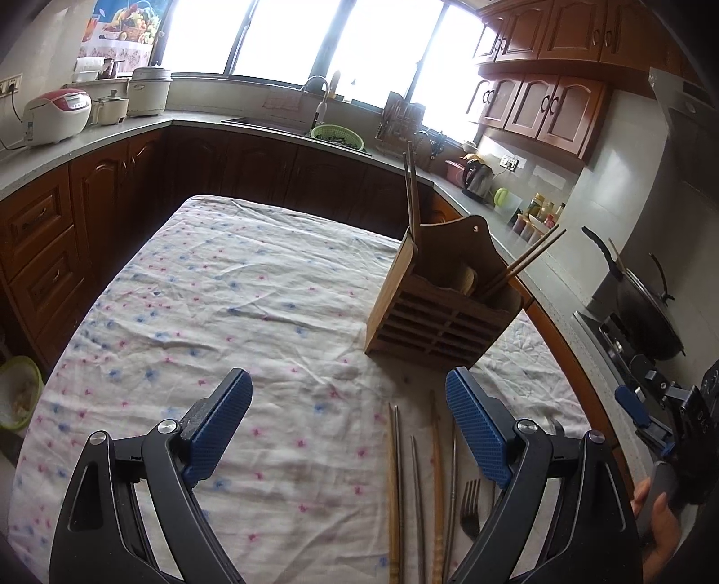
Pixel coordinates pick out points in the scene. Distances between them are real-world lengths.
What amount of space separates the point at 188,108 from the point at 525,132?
2093mm

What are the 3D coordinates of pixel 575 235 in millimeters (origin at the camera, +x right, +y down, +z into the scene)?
(863, -224, 758)

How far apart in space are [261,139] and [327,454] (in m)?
1.333

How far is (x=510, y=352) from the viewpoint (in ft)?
1.365

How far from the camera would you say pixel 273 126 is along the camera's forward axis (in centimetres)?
145.3

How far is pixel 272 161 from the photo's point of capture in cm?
121.2

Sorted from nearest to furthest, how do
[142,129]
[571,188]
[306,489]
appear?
[306,489]
[142,129]
[571,188]

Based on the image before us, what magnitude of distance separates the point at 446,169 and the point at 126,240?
6.408 feet

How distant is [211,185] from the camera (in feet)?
4.107

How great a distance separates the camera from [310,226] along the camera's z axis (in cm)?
52.4

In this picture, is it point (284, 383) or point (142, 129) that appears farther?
point (142, 129)

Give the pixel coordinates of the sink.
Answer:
(269,123)

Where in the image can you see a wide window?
[287,40]

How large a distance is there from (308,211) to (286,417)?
51.28 inches

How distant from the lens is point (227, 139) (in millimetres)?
1111

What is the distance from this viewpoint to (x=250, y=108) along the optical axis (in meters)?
1.451

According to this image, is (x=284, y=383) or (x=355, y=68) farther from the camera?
(x=355, y=68)

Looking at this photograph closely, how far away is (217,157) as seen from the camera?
1161 mm

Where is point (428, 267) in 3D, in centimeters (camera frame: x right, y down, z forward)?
(9.6, -3.2, 31.3)
